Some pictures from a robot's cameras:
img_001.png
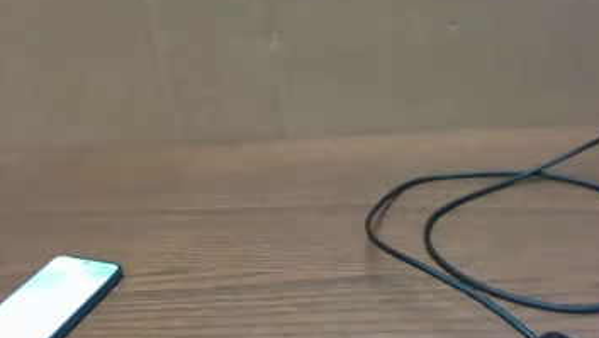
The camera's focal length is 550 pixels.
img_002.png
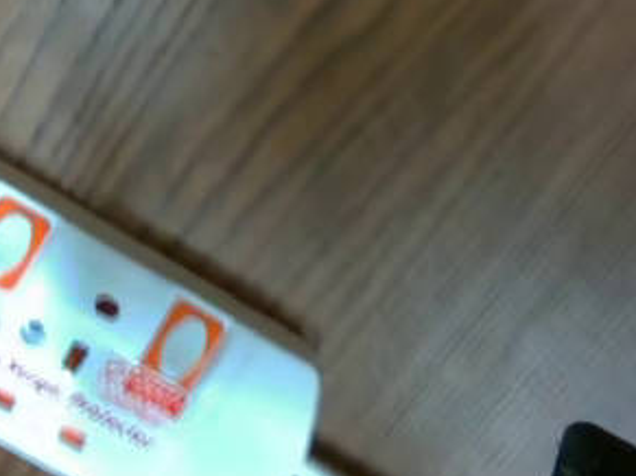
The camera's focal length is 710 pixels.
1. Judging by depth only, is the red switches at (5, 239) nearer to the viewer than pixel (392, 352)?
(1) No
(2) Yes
(2) Yes
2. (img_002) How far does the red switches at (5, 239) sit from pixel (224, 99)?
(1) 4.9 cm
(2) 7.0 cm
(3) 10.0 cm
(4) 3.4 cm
(2) 7.0 cm
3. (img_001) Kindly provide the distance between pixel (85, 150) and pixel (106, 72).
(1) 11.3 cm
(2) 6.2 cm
(1) 11.3 cm
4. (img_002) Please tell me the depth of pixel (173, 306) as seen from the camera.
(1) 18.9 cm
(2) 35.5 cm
(1) 18.9 cm
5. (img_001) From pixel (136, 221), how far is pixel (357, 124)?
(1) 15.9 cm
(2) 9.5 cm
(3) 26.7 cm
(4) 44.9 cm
(3) 26.7 cm
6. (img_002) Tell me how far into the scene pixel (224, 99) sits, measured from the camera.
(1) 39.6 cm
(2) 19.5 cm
(2) 19.5 cm
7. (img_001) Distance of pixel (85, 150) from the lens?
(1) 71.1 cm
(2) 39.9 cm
(1) 71.1 cm
